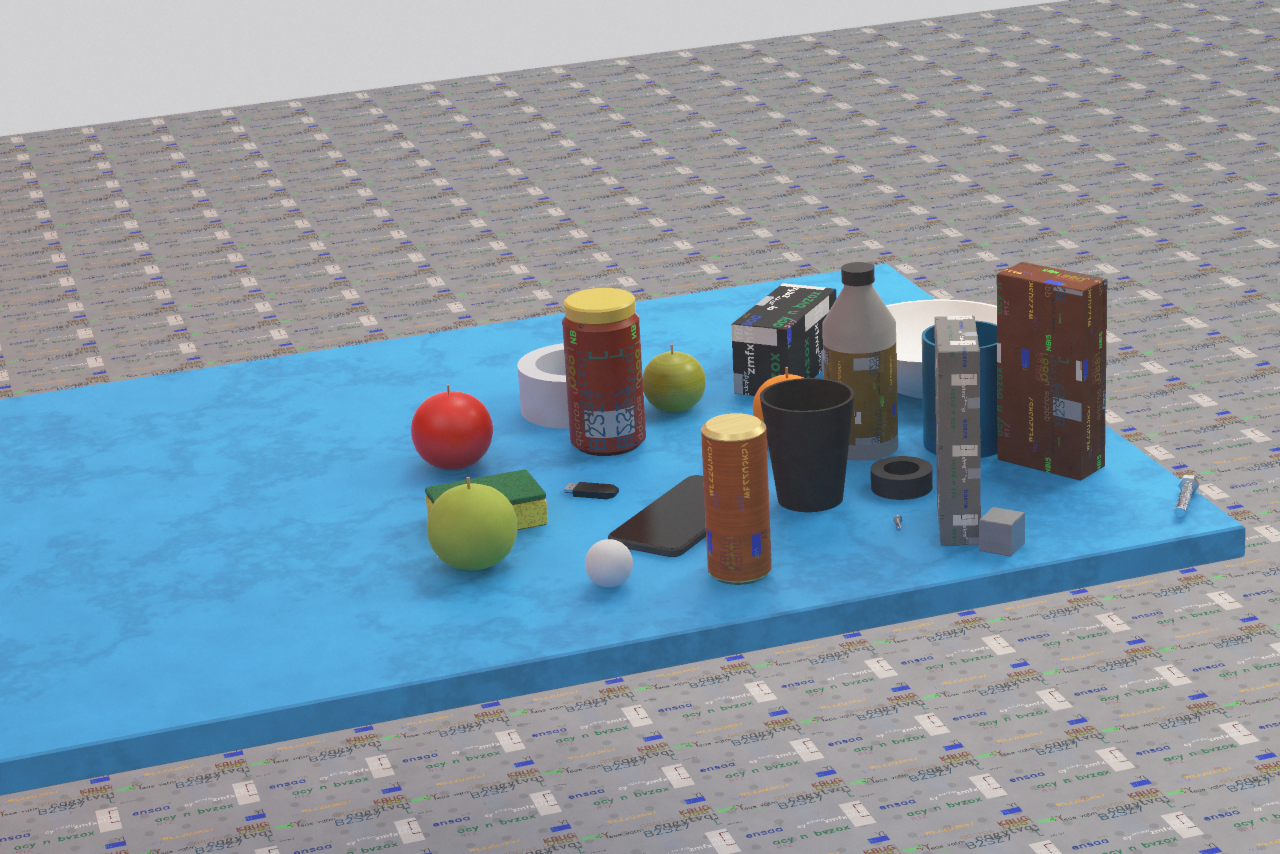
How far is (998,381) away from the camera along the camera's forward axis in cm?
232.4

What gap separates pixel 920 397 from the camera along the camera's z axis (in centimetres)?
248.8

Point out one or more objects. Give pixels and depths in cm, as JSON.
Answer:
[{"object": "jar", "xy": [603, 371], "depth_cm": 237.5}]

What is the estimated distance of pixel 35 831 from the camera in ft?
10.597

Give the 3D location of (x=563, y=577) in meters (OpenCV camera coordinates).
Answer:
(-0.064, 0.126, 2.169)

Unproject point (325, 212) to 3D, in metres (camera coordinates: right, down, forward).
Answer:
(-0.686, -0.468, 5.663)

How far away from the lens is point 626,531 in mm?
2230

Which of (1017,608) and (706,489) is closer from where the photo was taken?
(706,489)

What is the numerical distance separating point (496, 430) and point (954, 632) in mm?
1286

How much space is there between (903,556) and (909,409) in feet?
1.100

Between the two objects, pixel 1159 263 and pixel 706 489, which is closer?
pixel 706 489

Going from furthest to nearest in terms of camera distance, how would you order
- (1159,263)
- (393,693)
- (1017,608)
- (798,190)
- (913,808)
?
(798,190), (1159,263), (1017,608), (913,808), (393,693)

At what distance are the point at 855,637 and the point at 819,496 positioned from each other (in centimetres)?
137.3

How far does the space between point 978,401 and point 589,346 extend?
403 mm

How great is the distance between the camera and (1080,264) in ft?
16.583

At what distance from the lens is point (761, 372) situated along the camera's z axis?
2.521 m

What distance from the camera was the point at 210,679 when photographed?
6.657 feet

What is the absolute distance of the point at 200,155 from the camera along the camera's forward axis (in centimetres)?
615.8
